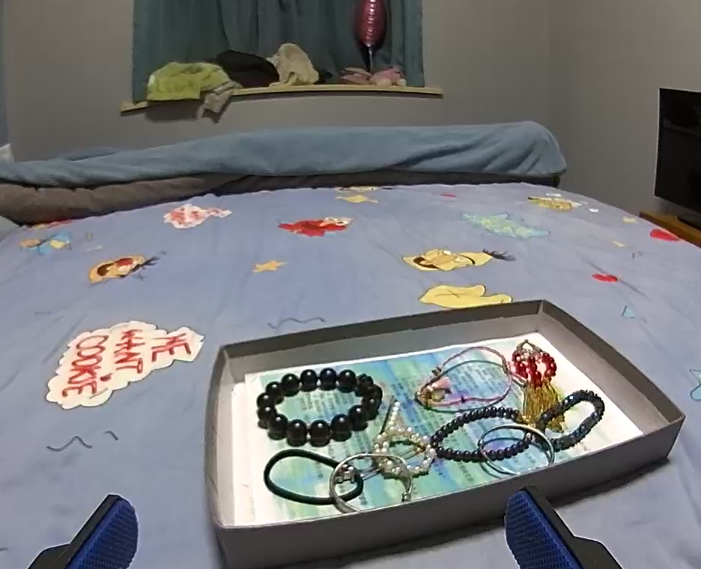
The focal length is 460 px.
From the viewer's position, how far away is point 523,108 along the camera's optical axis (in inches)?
94.43

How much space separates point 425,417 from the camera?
31.2 centimetres

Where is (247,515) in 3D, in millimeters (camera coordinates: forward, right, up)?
(228, -57, -127)

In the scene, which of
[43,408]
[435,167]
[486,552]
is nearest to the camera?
[486,552]

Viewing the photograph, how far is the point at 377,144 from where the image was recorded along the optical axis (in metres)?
1.23

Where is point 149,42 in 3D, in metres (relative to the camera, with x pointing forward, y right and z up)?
(1.976, -0.980, 1.291)

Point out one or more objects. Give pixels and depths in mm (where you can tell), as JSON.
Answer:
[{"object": "dark blue bead strand", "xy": [571, 417]}, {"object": "folded blue blanket", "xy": [293, 155], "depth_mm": 1190}, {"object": "dark hair tie", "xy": [297, 473]}, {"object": "shallow grey box lid", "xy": [423, 507], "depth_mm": 201}, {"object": "black bead bracelet", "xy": [320, 406]}]

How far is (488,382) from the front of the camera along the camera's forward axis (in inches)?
13.68

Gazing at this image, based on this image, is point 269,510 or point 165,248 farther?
point 165,248

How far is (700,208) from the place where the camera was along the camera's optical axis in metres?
1.30

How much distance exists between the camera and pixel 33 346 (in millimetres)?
422

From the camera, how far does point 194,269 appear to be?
0.64m

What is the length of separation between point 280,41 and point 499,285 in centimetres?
260.1

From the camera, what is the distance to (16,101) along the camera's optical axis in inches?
71.53

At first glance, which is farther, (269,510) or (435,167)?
(435,167)

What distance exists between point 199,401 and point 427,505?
20.9 centimetres

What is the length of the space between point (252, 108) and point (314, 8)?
0.96m

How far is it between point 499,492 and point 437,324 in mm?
197
